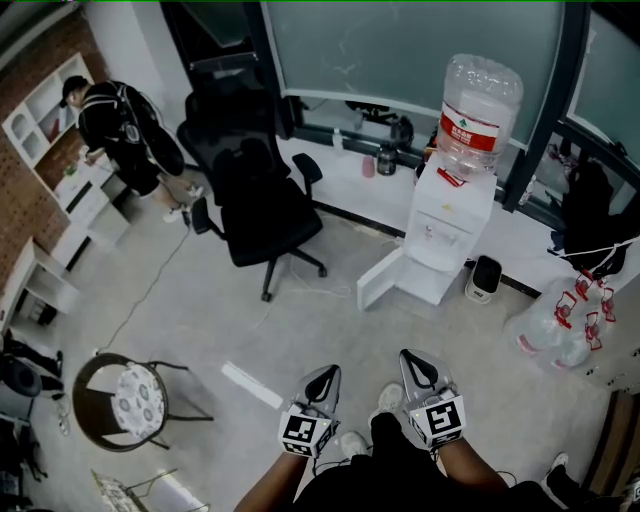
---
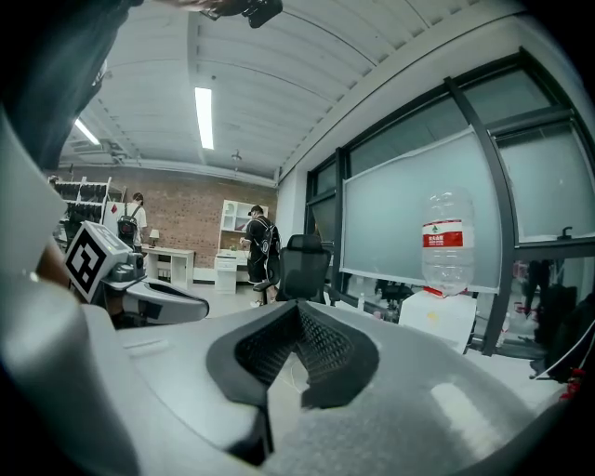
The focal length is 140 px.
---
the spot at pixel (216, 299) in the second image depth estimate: 2.1 meters
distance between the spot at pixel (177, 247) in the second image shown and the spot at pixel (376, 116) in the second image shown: 4.1 meters
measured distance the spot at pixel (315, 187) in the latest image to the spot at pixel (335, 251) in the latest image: 1.4 meters
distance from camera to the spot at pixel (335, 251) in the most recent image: 1.8 meters
